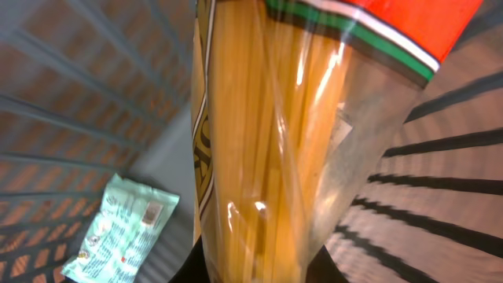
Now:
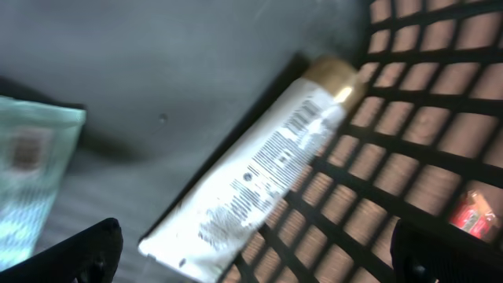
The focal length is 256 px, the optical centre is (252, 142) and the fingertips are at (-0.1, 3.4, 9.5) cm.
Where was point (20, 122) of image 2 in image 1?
[151, 200]
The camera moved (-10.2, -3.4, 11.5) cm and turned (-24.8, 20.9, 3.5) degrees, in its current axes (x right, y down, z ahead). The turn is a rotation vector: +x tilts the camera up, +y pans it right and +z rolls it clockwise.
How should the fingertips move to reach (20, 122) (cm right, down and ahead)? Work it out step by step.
Same point in image 1: (151, 200)
Lens distortion: small
Corrected for the turn = (151, 200) rotated by (24.8, -20.9, -3.5) degrees = (21, 98)
Disparity in y = 98 - 122 = -24 px
Pixels from centre = 98 - 142 = -44 px
Depth = (focal length * move down - pixels from centre * move ahead) / disparity = (256 * (-3.4) - (-44) * 11.5) / (-24) = (-870.4 - (-506)) / (-24) = -364.4 / (-24) = 15.2 cm
Right of the camera ≈ -14.0 cm
Down from the camera ≈ -1.2 cm
From the fingertips = (right, down, depth) - fingertips = (-14.0, -1.2, 15.2) - (-0.1, 3.4, 9.5) = (-13.9, -4.6, 5.7) cm
Between the fingers? no
